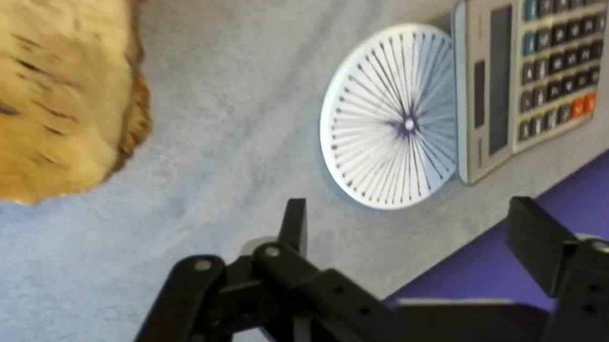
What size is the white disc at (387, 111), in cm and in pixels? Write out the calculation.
Actual size: about 10.2 cm
Opposite edges: (384, 30), (391, 208)
Size in pixels = sqrt((391 - 384)^2 + (208 - 30)^2) = 178 px
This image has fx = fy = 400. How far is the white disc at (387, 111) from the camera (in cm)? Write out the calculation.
Distance = focal length * actual size / size in pixels = 400 * 10.2 / 178 = 22.9 cm
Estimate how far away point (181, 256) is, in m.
0.200
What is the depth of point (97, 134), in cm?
13.0
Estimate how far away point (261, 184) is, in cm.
20.4
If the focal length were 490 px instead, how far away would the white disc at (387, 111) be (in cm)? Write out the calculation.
Distance = focal length * actual size / size in pixels = 490 * 10.2 / 178 = 28.1 cm
